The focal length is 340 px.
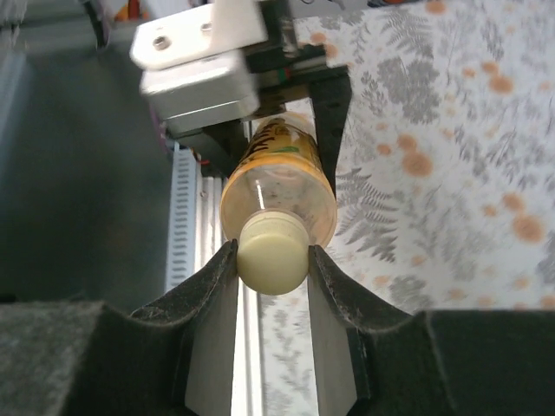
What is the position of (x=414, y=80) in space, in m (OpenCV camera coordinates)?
(0.239, -0.223, 0.596)

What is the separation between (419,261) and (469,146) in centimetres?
21.2

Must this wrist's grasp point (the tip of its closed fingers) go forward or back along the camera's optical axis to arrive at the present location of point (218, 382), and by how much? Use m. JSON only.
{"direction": "back", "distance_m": 0.055}

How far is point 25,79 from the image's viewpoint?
0.688 m

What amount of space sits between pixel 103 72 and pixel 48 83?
11.3cm

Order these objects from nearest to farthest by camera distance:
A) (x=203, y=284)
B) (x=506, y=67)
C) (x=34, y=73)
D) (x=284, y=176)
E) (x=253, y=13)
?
1. (x=203, y=284)
2. (x=253, y=13)
3. (x=284, y=176)
4. (x=506, y=67)
5. (x=34, y=73)

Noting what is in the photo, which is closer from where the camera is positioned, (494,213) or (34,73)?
(494,213)

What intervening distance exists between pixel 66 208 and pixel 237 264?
21.09 inches

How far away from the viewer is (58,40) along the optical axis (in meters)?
0.730

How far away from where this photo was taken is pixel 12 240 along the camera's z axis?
0.538 meters

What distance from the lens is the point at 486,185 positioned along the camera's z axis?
0.503 metres

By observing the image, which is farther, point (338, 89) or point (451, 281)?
point (451, 281)

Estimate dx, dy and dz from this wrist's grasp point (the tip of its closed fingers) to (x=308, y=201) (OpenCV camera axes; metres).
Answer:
(0.016, -0.022, 0.017)

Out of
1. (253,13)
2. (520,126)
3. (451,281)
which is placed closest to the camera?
(253,13)

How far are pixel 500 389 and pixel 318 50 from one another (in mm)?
179

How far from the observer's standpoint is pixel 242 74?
0.419ft

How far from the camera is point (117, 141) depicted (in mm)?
601

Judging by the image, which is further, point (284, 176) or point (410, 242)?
point (410, 242)

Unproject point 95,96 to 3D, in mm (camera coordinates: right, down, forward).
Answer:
(-353, -212, 651)

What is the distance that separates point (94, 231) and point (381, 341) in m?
0.572

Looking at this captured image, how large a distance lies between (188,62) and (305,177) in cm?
7.1

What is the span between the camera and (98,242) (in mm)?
523

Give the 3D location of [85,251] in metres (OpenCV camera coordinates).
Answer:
(-0.297, 0.069, 0.518)

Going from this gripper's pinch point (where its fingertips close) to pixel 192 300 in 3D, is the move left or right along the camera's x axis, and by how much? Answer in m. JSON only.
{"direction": "left", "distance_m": 0.019}

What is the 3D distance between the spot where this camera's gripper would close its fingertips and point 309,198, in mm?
33

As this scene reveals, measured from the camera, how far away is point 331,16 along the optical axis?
68.3cm

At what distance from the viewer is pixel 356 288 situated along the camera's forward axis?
94 mm
